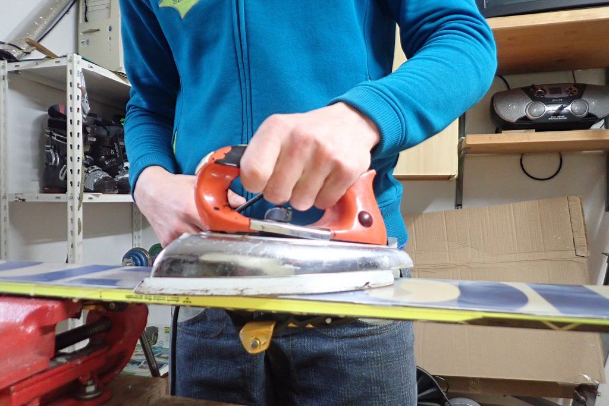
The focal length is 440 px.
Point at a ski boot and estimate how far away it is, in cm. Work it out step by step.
Position in the image: (111, 151)
Opposite edges: (100, 118), (125, 194)
Span in pixels = √((125 - 100)² + (194 - 118)²) = 80 px
True span ≈ 26.4 cm
Depth = focal length · true span / span in pixels = 440 · 26.4 / 80 = 145.2 cm
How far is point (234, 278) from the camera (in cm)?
53.0
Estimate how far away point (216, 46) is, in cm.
68.2
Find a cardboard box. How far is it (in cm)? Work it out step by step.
Position in the image: (506, 260)
Opposite edges: (486, 207), (528, 394)
Span in pixels = √((528 - 486)² + (394 - 207)²) = 192 px
True span ≈ 58.9 cm
Depth = focal length · true span / span in pixels = 440 · 58.9 / 192 = 135.0 cm
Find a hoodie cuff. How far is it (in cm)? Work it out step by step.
Position in the image: (378, 116)
Opposite edges: (355, 87), (399, 150)
Span in pixels = √((399 - 355)² + (150 - 87)²) = 77 px
True span ≈ 9.3 cm
Depth = focal length · true span / span in pixels = 440 · 9.3 / 77 = 53.1 cm
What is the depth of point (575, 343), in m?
1.268
